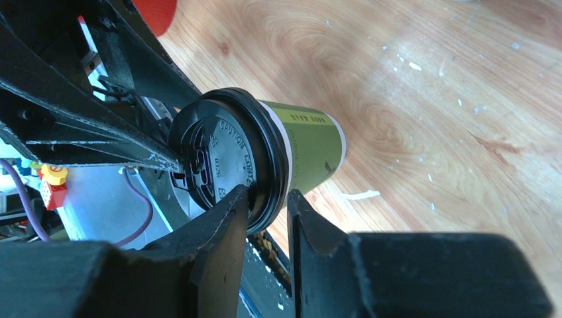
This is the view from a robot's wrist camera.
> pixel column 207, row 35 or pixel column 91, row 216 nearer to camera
pixel column 207, row 35
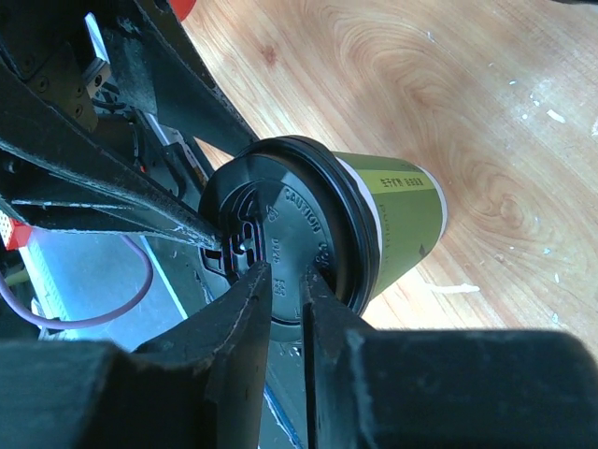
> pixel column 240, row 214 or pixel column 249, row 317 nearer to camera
pixel column 249, row 317
